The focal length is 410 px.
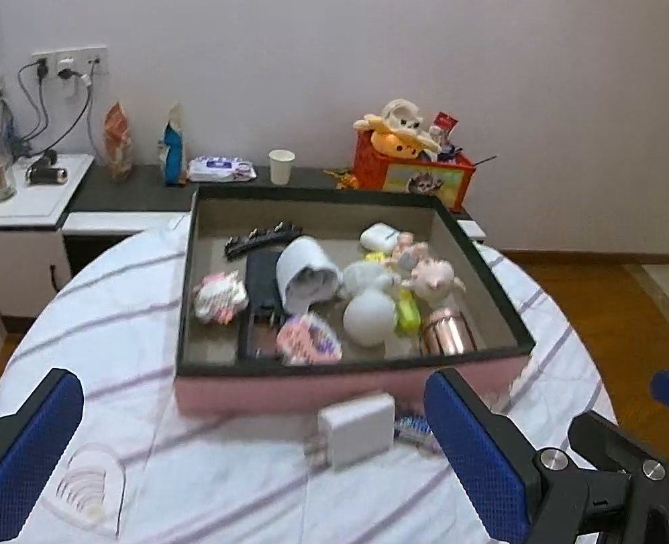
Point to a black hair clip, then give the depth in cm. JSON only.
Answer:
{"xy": [262, 238], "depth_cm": 42.9}

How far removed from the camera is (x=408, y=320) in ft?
1.210

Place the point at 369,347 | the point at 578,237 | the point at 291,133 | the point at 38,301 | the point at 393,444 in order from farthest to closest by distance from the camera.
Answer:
the point at 578,237
the point at 291,133
the point at 38,301
the point at 369,347
the point at 393,444

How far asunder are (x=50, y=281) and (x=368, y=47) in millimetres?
1153

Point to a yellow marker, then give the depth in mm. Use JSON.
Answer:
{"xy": [406, 311], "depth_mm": 375}

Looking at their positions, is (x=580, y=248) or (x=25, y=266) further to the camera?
(x=580, y=248)

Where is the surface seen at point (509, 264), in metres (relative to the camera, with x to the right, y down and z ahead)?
(0.226, -0.007, 0.498)

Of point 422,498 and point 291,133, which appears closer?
point 422,498

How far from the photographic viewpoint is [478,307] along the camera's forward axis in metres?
0.395

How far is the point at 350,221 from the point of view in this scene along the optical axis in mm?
476

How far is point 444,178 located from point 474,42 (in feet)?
1.639

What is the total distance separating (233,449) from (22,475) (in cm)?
21.4

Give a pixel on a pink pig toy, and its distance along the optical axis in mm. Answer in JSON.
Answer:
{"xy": [433, 276], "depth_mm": 364}

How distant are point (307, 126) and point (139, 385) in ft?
3.639

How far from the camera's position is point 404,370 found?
28.5cm

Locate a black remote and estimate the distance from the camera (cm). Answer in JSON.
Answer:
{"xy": [261, 291], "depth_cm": 36.2}

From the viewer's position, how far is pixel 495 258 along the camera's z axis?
0.506 meters

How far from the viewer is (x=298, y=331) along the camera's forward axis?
0.296 m

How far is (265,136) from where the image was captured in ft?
4.044

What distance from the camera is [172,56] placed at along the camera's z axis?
3.280 feet

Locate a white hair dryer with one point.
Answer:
(309,275)

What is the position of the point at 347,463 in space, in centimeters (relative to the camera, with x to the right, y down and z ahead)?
(1.4, 13.5, 27.1)

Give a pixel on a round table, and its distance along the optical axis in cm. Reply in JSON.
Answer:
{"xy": [260, 536], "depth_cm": 21.6}
